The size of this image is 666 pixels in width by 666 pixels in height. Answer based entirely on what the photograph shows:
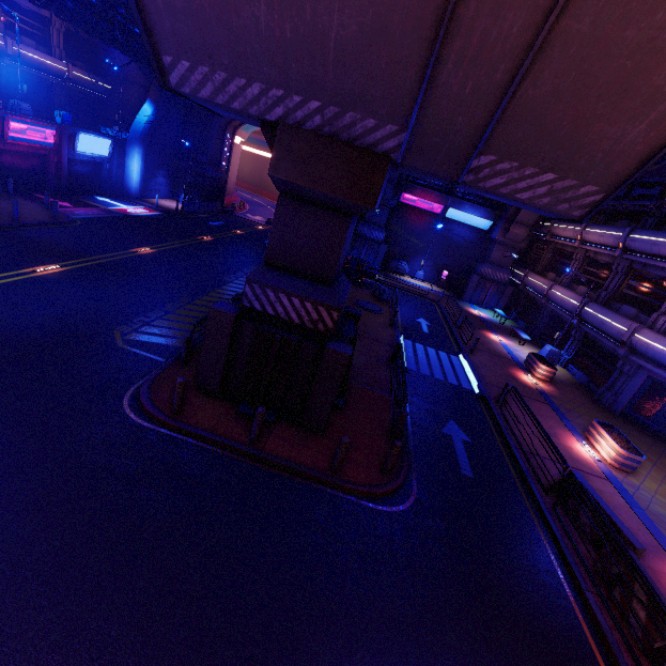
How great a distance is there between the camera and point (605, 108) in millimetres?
5653

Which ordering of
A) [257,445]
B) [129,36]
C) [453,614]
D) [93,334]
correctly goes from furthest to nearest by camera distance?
1. [129,36]
2. [93,334]
3. [257,445]
4. [453,614]

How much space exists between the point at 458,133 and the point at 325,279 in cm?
448

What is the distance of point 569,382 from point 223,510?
858 inches

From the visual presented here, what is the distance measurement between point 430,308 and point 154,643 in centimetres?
2638

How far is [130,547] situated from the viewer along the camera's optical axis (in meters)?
6.10

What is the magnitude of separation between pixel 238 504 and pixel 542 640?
6632 mm

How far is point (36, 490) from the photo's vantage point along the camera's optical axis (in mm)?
6491

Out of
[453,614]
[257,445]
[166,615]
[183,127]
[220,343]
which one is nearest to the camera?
[166,615]

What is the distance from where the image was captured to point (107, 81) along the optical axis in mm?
32721

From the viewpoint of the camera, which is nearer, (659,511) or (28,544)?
(28,544)

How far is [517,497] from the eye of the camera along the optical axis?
1038cm

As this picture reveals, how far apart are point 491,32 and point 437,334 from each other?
18523mm

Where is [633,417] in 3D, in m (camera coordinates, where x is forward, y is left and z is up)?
(18.05, -15.79, -4.42)

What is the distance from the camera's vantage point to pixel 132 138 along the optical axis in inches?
1170

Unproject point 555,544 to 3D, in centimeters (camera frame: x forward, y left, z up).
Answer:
(910, -588, -558)

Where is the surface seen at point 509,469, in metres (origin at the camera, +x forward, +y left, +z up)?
(11.51, -5.91, -4.57)

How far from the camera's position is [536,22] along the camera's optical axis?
4999mm

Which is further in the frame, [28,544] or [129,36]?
[129,36]

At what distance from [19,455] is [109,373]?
324 cm

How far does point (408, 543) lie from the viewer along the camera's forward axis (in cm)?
785

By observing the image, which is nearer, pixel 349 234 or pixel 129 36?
pixel 349 234

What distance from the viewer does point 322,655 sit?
5538 mm
